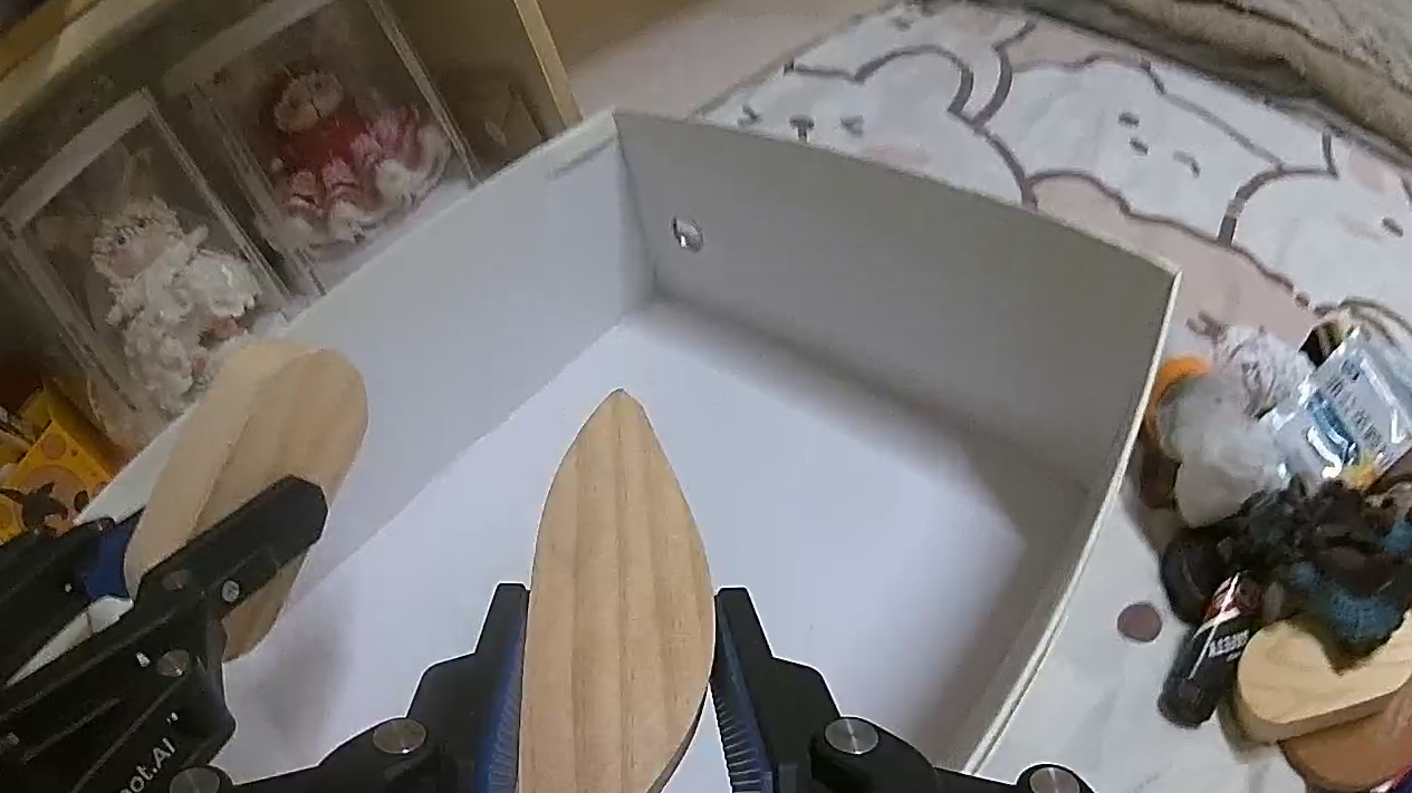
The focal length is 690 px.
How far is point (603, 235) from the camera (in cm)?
34.5
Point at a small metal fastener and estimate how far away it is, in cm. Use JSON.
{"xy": [688, 232], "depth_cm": 33.7}
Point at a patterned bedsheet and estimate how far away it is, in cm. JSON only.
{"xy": [1121, 113], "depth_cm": 42.3}
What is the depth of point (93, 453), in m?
0.367
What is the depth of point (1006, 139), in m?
0.429
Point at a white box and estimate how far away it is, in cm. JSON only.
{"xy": [931, 224], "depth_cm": 22.9}
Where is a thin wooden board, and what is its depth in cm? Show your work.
Position in the image: (618, 648)
Opposite edges: (526, 637), (713, 652)
Size in pixels = √((713 - 526)² + (652 - 637)²) = 188 px
Real size ≈ 3.0 cm
Depth = focal length · real size / size in pixels = 690 · 3.0 / 188 = 11.0 cm
